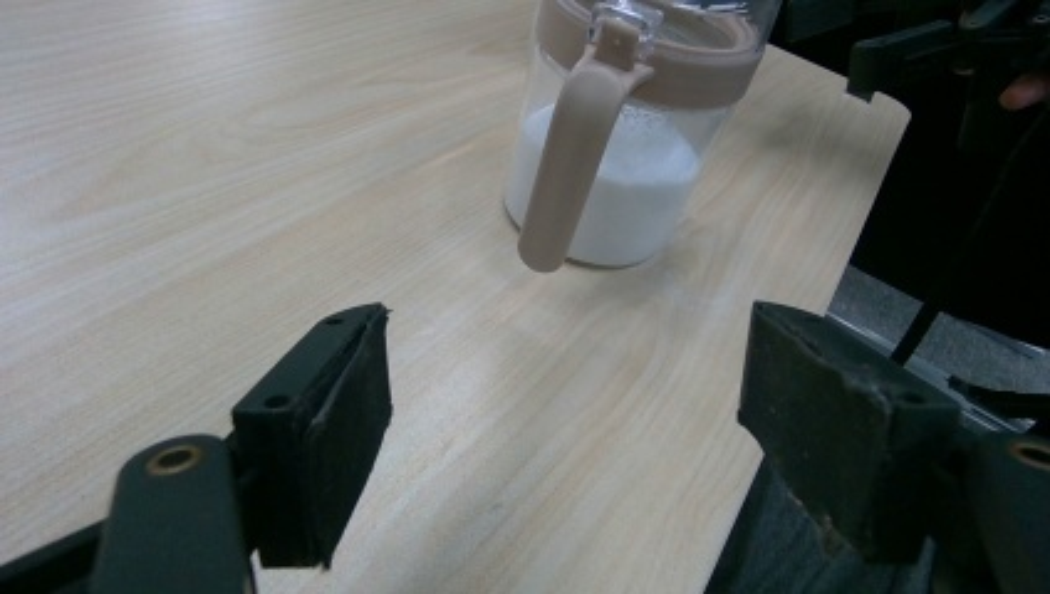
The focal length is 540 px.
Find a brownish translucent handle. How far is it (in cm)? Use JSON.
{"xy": [607, 75], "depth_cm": 15.0}
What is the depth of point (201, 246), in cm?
19.5
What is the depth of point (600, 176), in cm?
19.5
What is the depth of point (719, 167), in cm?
31.2
